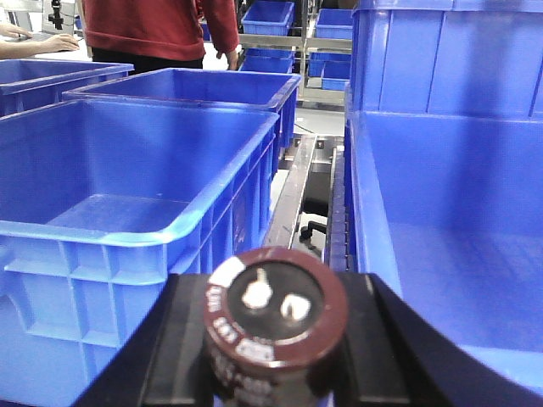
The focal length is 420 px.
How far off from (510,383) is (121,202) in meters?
0.65

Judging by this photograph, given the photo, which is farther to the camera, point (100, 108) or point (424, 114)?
point (100, 108)

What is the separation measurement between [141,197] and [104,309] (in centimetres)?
43.7

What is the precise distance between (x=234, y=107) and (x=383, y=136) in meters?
0.21

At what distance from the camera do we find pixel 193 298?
10.1 cm

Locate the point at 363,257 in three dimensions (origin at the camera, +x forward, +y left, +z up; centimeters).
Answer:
(23.2, -5.1, -3.8)

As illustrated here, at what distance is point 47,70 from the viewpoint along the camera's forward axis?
104.6 cm

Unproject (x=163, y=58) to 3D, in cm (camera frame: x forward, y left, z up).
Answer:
(137.5, 35.2, 42.4)

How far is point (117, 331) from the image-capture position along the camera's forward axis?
0.26m

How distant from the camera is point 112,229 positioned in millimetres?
584

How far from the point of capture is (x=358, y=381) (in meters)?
0.08

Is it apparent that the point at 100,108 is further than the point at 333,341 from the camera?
Yes

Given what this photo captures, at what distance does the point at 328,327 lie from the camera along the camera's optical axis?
83mm

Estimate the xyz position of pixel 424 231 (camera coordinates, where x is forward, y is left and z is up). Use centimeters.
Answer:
(59.2, -21.5, -6.0)

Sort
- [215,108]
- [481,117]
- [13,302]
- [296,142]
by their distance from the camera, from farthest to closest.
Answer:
1. [296,142]
2. [215,108]
3. [481,117]
4. [13,302]

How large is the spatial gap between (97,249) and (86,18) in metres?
1.32

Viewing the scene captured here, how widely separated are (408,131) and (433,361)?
0.53 metres

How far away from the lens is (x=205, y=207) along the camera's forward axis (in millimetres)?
275

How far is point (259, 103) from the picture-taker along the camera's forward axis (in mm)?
1040

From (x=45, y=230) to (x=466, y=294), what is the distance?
42.8 centimetres

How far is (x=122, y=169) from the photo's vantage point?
66.5 centimetres

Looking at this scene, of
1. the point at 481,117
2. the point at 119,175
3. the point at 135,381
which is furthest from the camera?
the point at 119,175
